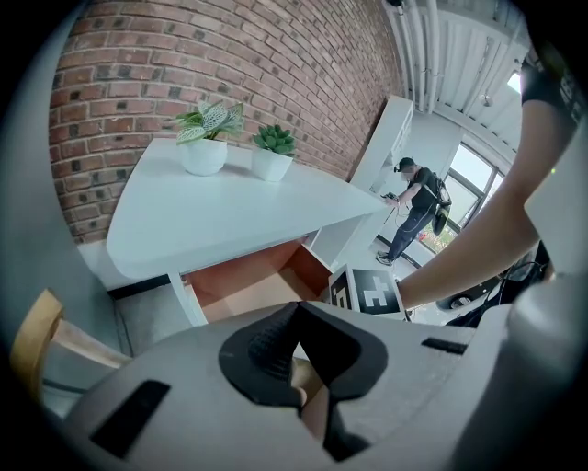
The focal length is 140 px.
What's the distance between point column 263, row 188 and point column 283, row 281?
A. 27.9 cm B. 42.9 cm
A. 27.9 cm
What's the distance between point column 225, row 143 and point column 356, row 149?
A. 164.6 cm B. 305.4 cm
A. 164.6 cm
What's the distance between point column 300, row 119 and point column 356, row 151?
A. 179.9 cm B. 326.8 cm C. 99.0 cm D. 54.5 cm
C. 99.0 cm
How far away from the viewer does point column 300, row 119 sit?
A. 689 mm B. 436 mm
A. 689 mm
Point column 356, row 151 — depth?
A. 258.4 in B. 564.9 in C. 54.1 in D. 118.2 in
C. 54.1 in
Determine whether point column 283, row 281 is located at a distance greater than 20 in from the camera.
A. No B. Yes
A. No
